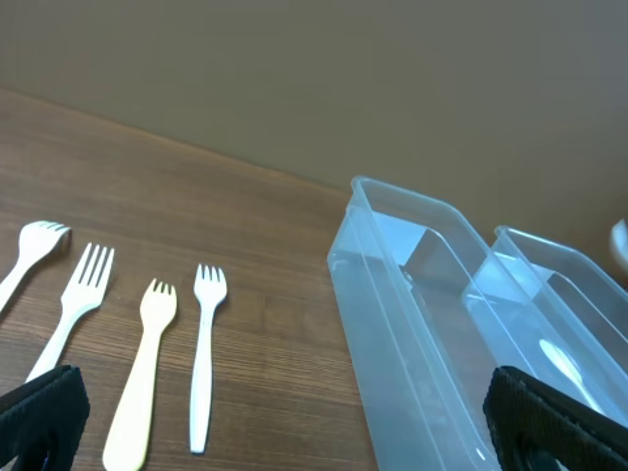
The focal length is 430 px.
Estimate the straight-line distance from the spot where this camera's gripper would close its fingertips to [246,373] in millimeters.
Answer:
224

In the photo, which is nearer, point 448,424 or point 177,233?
point 448,424

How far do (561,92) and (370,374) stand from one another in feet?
1.698

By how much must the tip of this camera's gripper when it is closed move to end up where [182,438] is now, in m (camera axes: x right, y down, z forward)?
(-0.072, 0.087, 0.152)

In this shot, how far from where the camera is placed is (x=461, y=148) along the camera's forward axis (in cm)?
64.4

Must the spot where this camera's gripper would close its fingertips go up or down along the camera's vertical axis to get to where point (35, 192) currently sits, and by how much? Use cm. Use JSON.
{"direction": "up", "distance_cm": 7.4}

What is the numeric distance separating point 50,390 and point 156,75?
1.768ft

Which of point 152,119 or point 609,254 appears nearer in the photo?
point 152,119

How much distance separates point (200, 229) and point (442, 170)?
1.314 feet

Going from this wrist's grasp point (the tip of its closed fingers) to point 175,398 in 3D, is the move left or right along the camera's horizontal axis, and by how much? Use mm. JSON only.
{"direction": "left", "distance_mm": 82}

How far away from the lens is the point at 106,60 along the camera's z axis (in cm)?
52.1

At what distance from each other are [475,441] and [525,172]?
0.574m

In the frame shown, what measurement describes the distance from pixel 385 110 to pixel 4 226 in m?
0.472

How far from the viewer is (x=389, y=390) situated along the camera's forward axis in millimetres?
292

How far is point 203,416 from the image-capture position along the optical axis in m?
0.261

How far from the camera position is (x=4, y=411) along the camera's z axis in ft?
0.221

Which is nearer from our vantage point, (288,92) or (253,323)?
(253,323)

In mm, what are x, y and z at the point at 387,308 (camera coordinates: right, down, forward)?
(54, 53, 315)

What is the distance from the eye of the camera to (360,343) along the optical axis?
0.353m

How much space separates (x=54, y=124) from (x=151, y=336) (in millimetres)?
348

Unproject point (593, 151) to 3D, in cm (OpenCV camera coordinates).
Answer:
(42.5, -12.9, 66.9)

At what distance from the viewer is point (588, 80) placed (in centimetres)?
60.5

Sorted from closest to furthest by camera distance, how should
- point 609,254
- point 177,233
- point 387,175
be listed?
point 177,233 < point 387,175 < point 609,254

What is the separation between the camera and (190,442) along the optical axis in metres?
0.247

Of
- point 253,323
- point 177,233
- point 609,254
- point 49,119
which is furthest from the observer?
point 609,254

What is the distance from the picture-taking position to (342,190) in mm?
662

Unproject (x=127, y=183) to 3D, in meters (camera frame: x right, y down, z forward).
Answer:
(-0.202, -0.056, 0.448)
